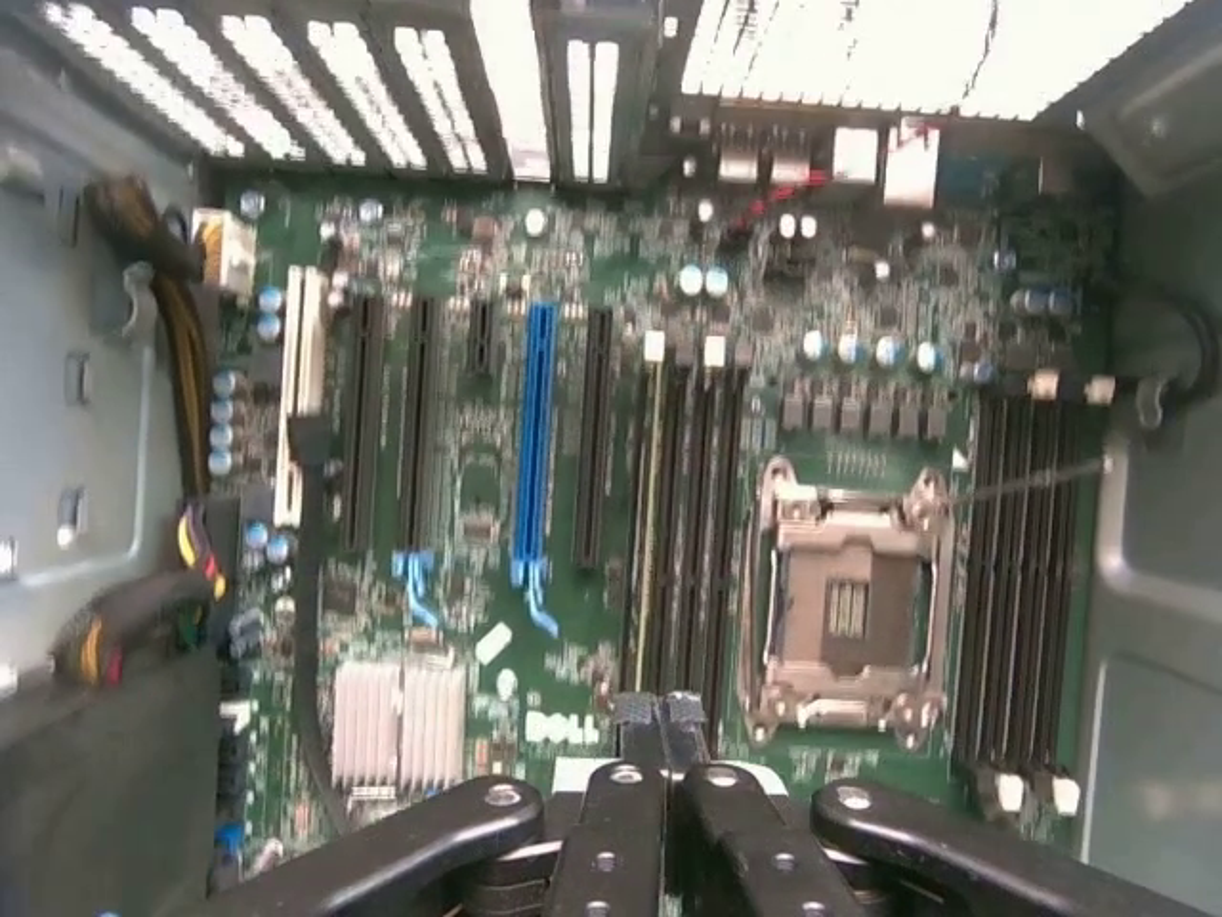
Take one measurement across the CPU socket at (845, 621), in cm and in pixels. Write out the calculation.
Actual size ~ 8.6 cm
Edges: (839, 729), (853, 493)
Size in pixels = sqrt((853 - 839)**2 + (729 - 493)**2) = 236 px
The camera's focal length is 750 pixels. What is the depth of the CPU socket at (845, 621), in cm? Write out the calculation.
Distance = focal length * actual size / size in pixels = 750 * 8.6 / 236 = 27.3 cm
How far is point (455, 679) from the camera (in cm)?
26.6
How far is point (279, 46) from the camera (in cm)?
18.1
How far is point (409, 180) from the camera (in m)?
0.27
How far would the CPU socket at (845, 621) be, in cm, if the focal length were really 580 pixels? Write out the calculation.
Distance = focal length * actual size / size in pixels = 580 * 8.6 / 236 = 21.1 cm
